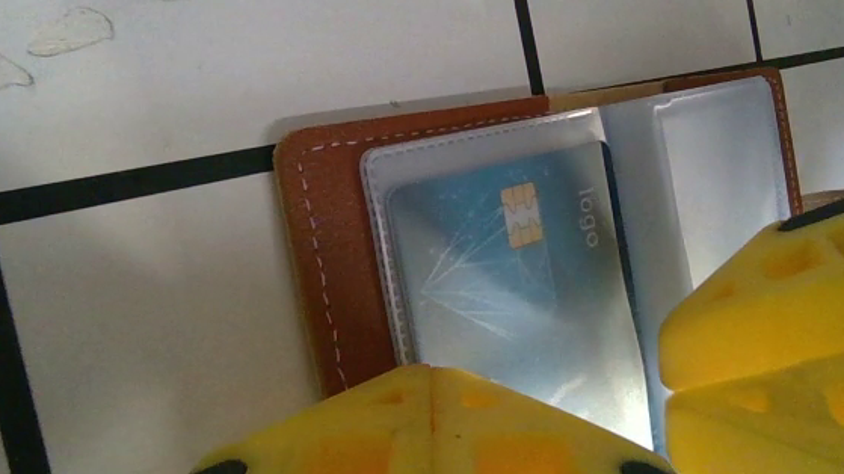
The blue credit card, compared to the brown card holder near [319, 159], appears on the right side in the image.
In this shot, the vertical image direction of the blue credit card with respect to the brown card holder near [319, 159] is down.
